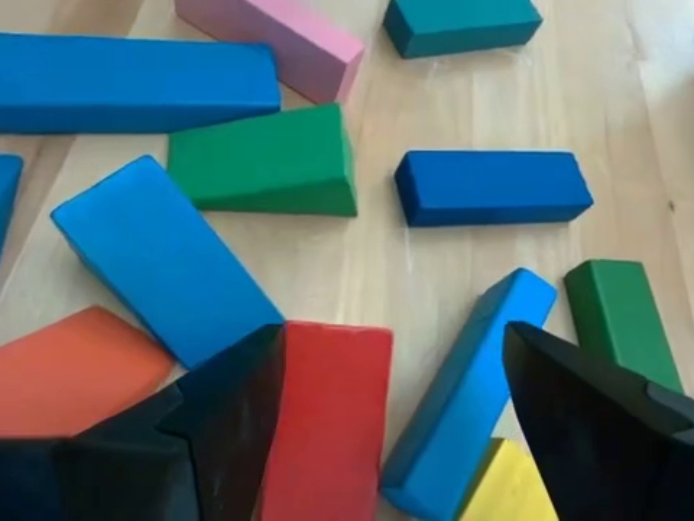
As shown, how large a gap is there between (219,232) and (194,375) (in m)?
0.079

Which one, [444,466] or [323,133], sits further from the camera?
[323,133]

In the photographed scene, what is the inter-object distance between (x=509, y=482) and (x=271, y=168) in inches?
4.43

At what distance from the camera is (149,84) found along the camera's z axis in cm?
15.0

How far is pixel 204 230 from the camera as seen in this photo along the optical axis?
0.131 meters

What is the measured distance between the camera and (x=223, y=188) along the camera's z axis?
147mm

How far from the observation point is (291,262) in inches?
5.96

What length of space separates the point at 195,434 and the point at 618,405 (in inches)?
2.36

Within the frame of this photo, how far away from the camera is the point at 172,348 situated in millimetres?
124

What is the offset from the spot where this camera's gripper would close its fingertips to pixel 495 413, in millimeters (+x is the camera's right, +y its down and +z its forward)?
(27, 21, 12)

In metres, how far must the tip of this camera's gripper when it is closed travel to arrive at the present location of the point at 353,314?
0.041

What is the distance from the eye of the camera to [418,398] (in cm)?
14.2

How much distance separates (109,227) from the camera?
0.119m

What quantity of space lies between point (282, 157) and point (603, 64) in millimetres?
185

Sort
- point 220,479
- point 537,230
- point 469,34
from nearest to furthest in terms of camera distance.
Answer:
point 220,479 < point 537,230 < point 469,34

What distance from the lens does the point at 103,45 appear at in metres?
0.152

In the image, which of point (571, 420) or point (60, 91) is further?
point (60, 91)

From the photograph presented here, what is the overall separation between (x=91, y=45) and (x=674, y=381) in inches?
8.52

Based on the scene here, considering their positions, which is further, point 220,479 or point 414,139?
point 414,139

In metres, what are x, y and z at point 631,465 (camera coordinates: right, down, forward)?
(0.040, 0.029, 0.065)

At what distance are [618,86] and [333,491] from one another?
0.229 m

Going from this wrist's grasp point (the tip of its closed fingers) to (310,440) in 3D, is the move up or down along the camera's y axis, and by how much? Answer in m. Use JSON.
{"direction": "down", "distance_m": 0.026}

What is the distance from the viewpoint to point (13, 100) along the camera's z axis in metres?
0.137

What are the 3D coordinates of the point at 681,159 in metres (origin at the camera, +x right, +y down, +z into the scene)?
(0.157, -0.047, 0.217)

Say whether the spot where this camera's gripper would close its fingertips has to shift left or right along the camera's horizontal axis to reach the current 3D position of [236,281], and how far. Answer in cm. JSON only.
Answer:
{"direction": "left", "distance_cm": 4.2}

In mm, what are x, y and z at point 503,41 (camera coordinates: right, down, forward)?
(73, -102, 217)

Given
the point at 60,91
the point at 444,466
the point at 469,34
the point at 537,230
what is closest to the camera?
the point at 444,466
